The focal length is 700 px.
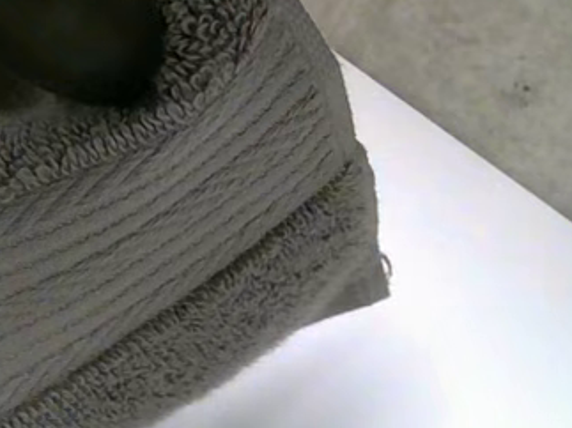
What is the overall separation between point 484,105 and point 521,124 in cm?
3.9

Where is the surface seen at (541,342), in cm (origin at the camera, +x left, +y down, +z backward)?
(-16.2, 8.1, -47.8)

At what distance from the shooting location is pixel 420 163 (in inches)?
24.57

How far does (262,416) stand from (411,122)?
424mm

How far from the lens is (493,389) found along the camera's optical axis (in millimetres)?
416

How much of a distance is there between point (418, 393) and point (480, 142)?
0.38 meters

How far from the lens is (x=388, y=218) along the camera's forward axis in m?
0.51

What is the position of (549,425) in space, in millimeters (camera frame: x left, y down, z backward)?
(-144, 116, -415)

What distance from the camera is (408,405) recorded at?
0.38 metres

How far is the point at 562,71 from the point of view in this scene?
0.66 m

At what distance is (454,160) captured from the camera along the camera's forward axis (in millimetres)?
671

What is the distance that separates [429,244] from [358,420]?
18.1 centimetres

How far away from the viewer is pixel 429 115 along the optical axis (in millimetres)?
733

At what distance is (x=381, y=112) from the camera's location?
0.69 metres

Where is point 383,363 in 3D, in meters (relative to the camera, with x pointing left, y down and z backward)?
(-0.051, 0.080, -0.392)

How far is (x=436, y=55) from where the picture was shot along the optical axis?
2.348 ft

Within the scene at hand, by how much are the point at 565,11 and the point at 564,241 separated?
0.670 ft

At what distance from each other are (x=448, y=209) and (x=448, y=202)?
0.45 inches
